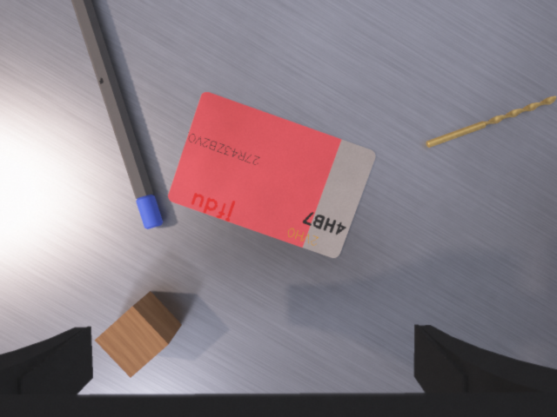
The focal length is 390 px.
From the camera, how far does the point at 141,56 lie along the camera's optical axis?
0.592 feet

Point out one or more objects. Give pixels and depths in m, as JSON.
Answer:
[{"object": "card", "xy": [271, 175], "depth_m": 0.183}, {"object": "block", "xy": [139, 334], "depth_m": 0.167}, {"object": "pencil", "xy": [117, 113], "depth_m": 0.174}]

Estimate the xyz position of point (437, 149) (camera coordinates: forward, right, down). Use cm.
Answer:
(18.2, 7.4, -2.7)

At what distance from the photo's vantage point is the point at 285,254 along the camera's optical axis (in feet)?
0.613

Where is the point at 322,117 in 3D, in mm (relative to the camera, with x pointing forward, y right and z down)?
(182, 20, -42)

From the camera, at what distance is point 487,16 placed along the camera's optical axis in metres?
0.178

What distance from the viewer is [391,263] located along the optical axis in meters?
0.187

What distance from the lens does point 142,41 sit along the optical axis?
0.590 feet

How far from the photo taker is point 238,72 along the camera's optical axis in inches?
7.11

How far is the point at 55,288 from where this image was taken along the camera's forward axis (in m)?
0.189

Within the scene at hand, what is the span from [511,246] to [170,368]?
175 mm

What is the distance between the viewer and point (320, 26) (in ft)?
0.586

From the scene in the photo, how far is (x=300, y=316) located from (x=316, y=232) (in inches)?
1.65

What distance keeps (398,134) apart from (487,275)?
80mm

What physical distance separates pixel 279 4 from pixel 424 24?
0.218 feet
